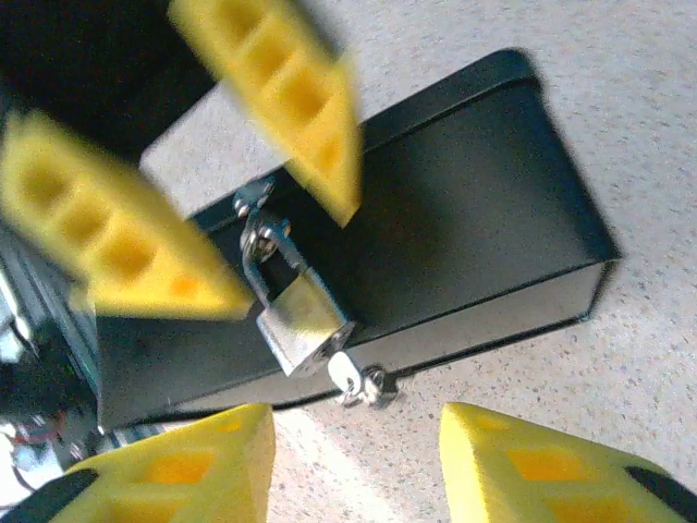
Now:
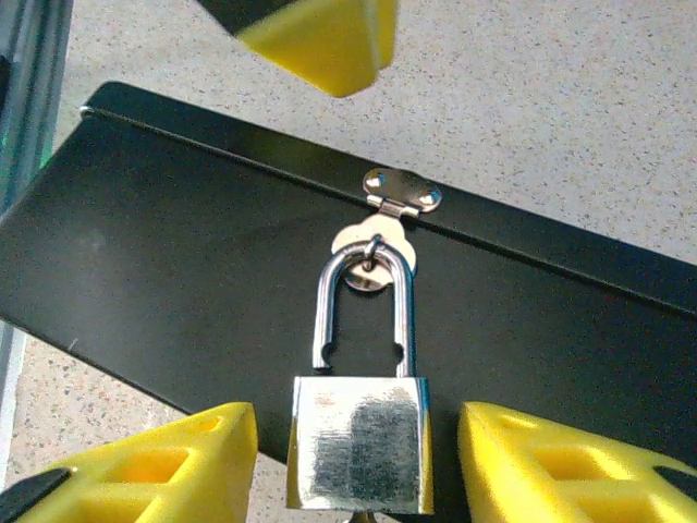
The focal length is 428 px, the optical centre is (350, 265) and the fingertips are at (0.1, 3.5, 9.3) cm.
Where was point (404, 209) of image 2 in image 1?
[258, 203]
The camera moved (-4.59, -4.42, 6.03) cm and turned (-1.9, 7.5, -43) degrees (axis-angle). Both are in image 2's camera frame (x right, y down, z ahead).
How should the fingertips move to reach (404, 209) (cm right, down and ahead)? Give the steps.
Same point in image 1: (258, 203)
Lens distortion: small
Without the rotation = (258, 203) rotated by (1.9, -7.5, 43) degrees = (278, 119)
Disparity in x = 278 − 404 = -126 px
Pixels from centre = 278 − 350 = -72 px
Depth = (focal length × move right − pixels from centre × move ahead) ÷ disparity = (428 × (-4.59) − (-72) × 6.03) ÷ (-126) = (-1964.52 − (-434.16)) ÷ (-126) = -1530.36 ÷ (-126) = 12.1 cm
Right of the camera = (x − centre x) × depth ÷ focal length = (404 − 350) × 12.1 ÷ 428 = 1.5 cm
Down from the camera = (y − centre y) × depth ÷ focal length = (209 − 265) × 12.1 ÷ 428 = -1.6 cm
Offset = (right, down, depth) − fingertips = (1.5, -1.6, 12.1) − (0.1, 3.5, 9.3) = (1.4, -5.1, 2.8) cm
Would the fingertips close on that exact spot? no
